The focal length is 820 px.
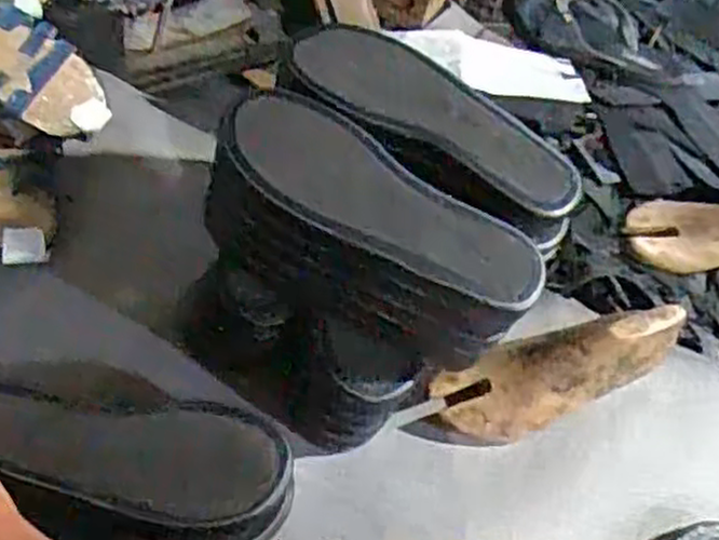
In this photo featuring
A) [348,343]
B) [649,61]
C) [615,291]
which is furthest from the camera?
[649,61]

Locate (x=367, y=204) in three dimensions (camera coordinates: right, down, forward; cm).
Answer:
(0.5, -4.5, 55.4)

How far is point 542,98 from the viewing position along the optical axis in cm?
105.4

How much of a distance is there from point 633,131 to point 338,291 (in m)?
0.600

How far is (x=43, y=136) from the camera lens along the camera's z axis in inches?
28.90

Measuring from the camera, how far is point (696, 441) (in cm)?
72.2

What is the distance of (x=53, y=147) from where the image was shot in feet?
2.435

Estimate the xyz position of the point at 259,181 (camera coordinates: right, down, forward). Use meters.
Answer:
(-0.068, -0.060, 0.551)

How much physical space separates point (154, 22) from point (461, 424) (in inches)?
20.69

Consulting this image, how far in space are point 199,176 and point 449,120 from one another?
273 millimetres

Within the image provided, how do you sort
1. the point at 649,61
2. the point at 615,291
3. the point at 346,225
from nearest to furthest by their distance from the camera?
1. the point at 346,225
2. the point at 615,291
3. the point at 649,61

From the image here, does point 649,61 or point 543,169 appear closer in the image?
point 543,169

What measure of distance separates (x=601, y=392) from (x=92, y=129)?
1.707ft

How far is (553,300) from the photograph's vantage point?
0.792 m

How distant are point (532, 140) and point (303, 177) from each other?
19.7 centimetres

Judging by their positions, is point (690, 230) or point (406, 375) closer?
point (406, 375)

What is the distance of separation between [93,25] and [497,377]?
1.798 feet

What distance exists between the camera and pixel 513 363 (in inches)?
28.08

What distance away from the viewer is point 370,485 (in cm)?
67.3

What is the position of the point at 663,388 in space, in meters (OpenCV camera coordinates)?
(0.277, 0.107, 0.758)

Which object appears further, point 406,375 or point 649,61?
point 649,61

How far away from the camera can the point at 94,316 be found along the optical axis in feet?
2.335

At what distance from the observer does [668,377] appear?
0.770 metres
